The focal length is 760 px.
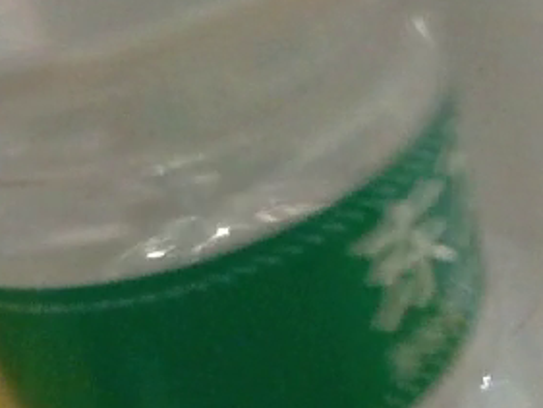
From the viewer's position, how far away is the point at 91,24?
0.249 ft

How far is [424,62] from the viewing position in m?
0.082

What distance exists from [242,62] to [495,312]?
0.052 metres

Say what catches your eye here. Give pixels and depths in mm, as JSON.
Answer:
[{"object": "green-labelled bottle", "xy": [213, 291], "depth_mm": 64}]

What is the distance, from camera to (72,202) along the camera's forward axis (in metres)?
0.079

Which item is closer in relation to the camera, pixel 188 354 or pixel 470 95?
pixel 188 354

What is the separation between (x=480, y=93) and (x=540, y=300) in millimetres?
34

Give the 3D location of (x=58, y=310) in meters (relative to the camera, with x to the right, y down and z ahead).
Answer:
(-0.018, 0.009, 0.068)

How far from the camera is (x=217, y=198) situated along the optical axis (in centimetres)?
7.4

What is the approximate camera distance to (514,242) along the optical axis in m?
0.098

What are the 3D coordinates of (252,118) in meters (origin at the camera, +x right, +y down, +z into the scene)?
(-0.002, -0.009, 0.076)

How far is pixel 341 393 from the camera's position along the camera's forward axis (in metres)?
0.070

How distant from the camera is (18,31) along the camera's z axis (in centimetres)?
7.8

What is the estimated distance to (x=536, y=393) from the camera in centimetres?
10.2

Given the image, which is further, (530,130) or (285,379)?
(530,130)

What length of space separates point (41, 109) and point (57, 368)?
1.03 inches
